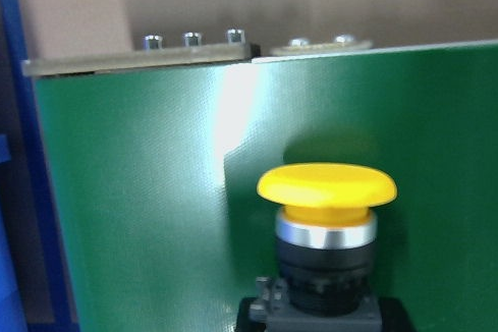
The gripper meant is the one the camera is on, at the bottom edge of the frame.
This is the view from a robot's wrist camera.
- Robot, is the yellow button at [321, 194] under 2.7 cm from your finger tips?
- No
